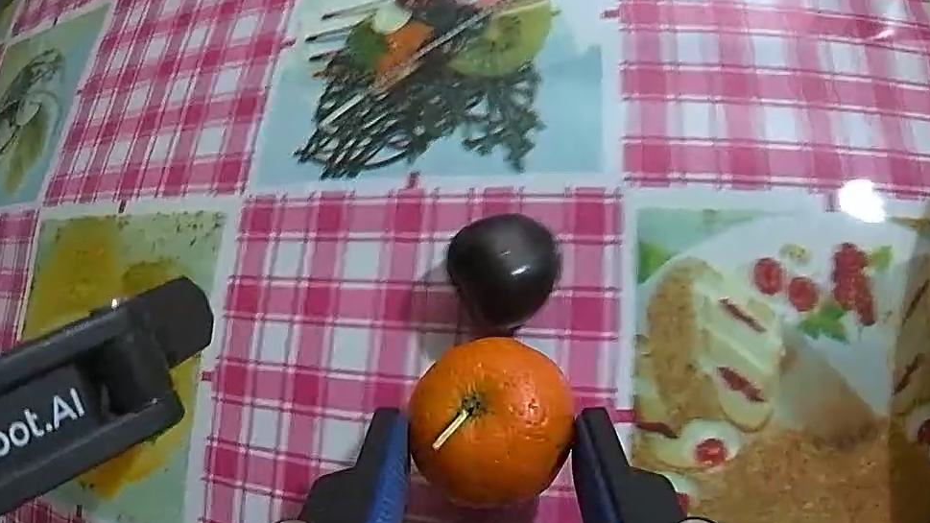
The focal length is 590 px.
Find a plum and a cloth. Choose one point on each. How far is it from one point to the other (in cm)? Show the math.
Plum: pixel (503, 273), depth ≈ 13.9 cm
Cloth: pixel (757, 36), depth ≈ 16.2 cm
Gap across the image ≈ 11.1 cm
Depth gap = 16.2 - 13.9 = 2.3 cm
Total distance = √(gap across the image² + depth gap²) = √(11.1² + 2.3²) = 11.3 cm
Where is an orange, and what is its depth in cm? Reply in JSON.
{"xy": [492, 434], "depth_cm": 11.1}
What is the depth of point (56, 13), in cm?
25.5
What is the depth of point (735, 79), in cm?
16.0
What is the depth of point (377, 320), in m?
0.16
